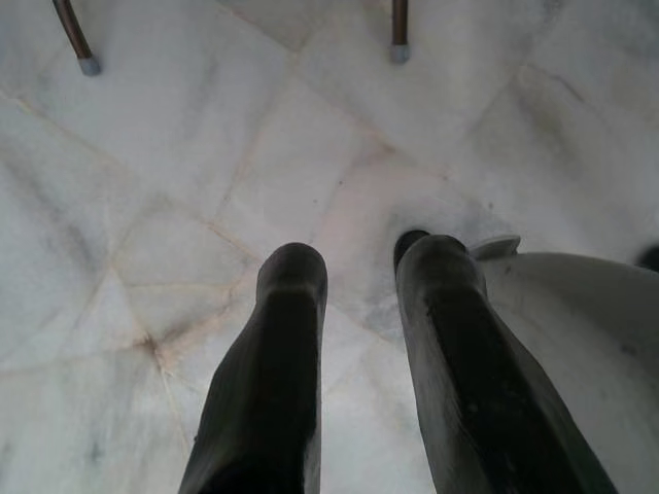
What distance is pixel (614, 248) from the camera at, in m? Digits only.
0.576
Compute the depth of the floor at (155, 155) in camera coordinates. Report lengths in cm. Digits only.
60.8
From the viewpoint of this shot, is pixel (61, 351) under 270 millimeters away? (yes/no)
No.
